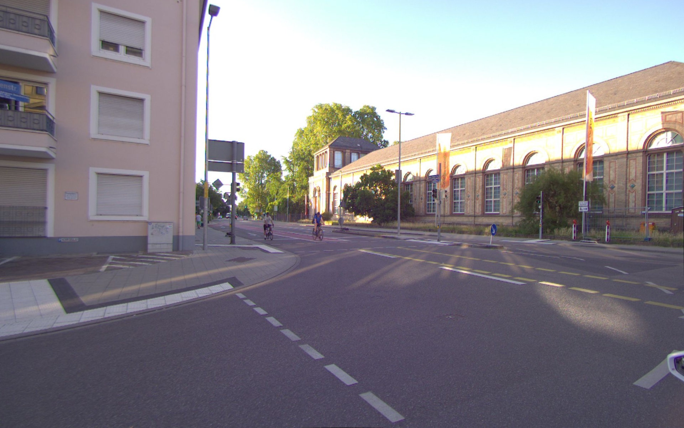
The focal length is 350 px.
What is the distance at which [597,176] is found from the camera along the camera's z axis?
2852 centimetres

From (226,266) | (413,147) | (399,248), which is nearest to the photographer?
(226,266)

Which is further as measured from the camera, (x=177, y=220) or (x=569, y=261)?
(x=177, y=220)

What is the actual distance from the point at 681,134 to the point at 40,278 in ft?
113

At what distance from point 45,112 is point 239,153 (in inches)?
322

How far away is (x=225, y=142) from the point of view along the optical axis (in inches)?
709

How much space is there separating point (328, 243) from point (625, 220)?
24.0 m

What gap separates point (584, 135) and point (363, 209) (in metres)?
30.1

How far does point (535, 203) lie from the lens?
94.3ft

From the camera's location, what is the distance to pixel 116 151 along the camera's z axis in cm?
1220

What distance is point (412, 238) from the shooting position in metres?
21.7

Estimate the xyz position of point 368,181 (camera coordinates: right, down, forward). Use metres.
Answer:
(3.31, -4.82, 49.54)

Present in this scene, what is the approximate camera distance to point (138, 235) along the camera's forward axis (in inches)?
494

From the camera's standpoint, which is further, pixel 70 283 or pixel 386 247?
pixel 386 247

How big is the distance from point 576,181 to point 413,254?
20767mm

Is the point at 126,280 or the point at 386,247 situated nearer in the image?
the point at 126,280

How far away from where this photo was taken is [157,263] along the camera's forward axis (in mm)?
9754

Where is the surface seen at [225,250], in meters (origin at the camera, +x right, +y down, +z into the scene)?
(-4.48, 1.24, 13.20)

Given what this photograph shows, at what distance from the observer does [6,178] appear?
1084cm

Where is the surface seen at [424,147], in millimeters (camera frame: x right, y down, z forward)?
(11155, -9349, 49096)

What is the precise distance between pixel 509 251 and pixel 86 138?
16075 millimetres

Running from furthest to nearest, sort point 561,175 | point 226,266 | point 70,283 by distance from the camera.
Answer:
point 561,175 > point 226,266 > point 70,283

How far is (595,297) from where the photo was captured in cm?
671
